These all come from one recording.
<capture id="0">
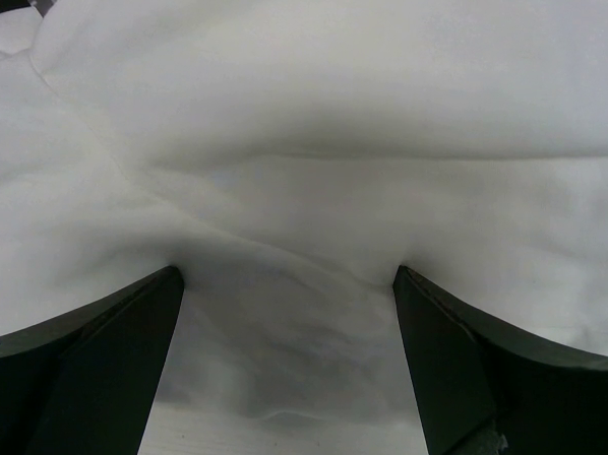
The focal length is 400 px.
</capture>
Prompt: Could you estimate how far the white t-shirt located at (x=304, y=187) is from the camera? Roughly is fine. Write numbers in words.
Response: One hundred forty-one millimetres

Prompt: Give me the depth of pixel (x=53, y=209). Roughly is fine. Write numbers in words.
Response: One hundred forty millimetres

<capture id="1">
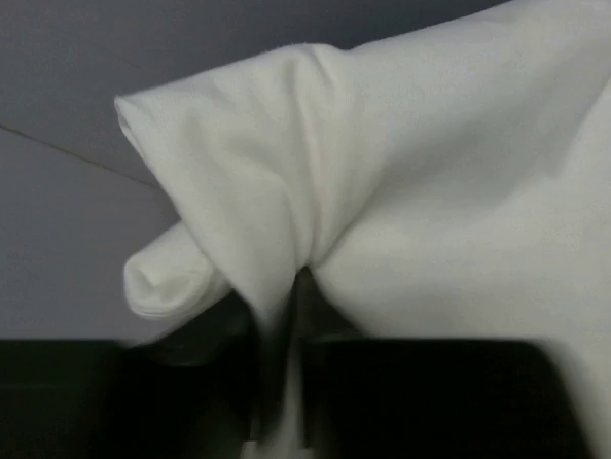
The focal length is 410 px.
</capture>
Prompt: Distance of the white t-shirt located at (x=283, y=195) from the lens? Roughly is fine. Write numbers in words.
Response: One hundred eleven millimetres

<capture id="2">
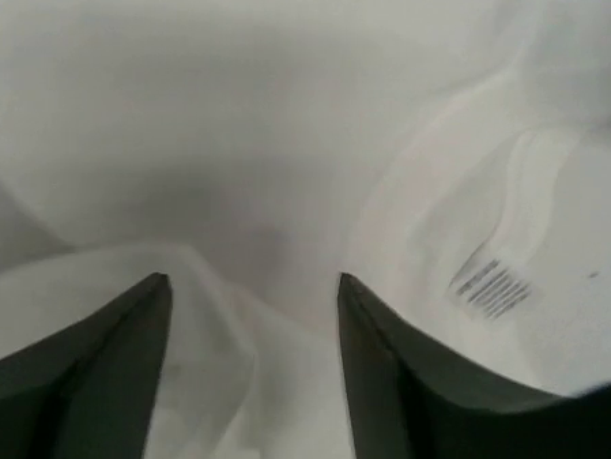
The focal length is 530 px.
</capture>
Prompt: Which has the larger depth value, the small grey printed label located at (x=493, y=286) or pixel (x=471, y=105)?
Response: The small grey printed label located at (x=493, y=286)

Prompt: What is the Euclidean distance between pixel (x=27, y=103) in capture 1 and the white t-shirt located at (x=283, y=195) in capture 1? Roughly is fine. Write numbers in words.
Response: One hundred ninety-six millimetres

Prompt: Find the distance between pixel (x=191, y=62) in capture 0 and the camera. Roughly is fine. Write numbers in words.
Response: One hundred twenty-six millimetres

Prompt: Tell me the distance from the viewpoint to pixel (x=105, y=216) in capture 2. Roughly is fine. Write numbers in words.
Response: One hundred seventy-seven millimetres

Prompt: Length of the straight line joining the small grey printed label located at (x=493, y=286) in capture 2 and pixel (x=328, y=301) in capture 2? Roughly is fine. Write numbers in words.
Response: Seventy-eight millimetres

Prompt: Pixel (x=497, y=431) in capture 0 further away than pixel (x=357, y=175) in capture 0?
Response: No

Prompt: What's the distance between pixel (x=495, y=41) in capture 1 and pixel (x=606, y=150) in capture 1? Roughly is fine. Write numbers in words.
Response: Seventy-three millimetres

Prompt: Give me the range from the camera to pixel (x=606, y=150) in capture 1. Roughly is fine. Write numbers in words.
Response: One hundred sixty millimetres

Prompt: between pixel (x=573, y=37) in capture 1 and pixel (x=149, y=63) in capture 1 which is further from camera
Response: Pixel (x=149, y=63) in capture 1

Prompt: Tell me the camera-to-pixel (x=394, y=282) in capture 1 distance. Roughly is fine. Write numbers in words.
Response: One hundred forty-three millimetres

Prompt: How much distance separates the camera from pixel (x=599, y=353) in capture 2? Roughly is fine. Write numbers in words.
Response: Two hundred eighty-two millimetres

